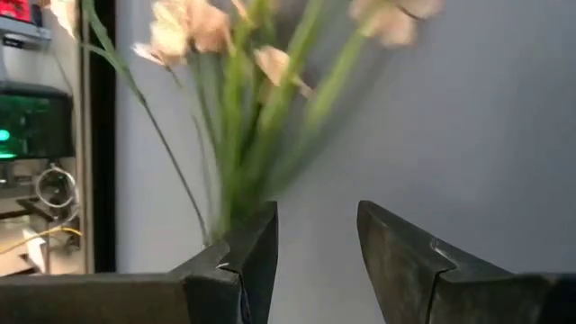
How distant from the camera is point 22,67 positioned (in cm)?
228.5

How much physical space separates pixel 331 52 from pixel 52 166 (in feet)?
8.968

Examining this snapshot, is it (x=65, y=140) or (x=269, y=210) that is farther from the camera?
(x=65, y=140)

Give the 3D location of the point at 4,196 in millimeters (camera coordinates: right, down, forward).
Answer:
(-2076, 230, 2090)

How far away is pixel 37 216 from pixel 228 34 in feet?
10.186

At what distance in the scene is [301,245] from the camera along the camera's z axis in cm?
15.1

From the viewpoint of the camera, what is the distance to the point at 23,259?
2.553 metres

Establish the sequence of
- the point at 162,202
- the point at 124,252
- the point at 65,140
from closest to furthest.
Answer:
the point at 162,202 → the point at 124,252 → the point at 65,140

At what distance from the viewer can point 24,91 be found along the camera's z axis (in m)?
1.866

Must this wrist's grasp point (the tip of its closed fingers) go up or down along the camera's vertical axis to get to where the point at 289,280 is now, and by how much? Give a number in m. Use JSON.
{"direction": "down", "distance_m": 0.043}

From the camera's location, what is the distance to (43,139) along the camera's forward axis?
6.431 ft

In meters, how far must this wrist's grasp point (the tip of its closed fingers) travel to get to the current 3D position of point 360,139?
0.042

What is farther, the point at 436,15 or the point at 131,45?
the point at 131,45

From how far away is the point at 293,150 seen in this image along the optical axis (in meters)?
0.149

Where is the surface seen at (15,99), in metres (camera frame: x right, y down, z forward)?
(-1.747, -0.415, 1.832)

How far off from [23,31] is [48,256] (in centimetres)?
169.2

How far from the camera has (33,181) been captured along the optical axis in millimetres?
2194

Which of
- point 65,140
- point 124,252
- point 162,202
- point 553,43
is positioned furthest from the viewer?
point 65,140

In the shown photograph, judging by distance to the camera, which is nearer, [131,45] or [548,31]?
[548,31]

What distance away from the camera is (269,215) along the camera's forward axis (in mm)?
90

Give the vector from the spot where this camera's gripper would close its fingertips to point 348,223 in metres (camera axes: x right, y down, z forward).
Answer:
(0.017, 0.008, 0.027)

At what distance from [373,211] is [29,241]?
3.244 m

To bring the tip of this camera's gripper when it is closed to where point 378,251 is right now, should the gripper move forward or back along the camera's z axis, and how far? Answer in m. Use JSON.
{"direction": "back", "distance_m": 0.024}

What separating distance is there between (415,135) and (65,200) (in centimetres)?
273.0

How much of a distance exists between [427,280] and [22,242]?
3416 mm

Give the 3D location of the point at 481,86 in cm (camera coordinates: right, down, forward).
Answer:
(6.9, -2.8, 10.5)

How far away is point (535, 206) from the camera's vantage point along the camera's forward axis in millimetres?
99
